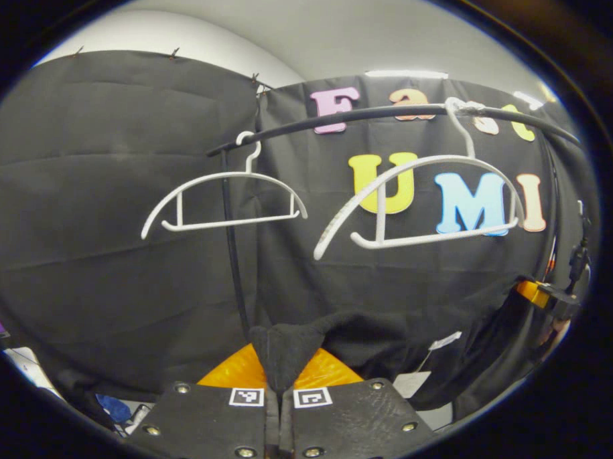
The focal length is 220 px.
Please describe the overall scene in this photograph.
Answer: Two white clothes hangers hang from a black rail in front of a black fabric backdrop decorated with colourful letters. At the bottom, a gripper with black parts and orange fingers holds a dark piece of fabric. The view is taken through a wide-angle lens that darkens the corners of the image.
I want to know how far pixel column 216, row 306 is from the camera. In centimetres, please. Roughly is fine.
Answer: roughly 97 cm
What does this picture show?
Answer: The picture shows a gripper grasping dark fabric below two white hangers suspended from a black rail, with colourful letters on a black backdrop behind them.
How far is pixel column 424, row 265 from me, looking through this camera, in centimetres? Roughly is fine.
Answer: roughly 75 cm
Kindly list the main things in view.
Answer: White hangers, black rail, colourful letters, black backdrop, dark fabric, gripper
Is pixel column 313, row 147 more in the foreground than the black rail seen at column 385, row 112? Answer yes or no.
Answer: no
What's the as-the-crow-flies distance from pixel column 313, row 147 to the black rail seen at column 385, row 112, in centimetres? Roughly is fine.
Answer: roughly 89 cm
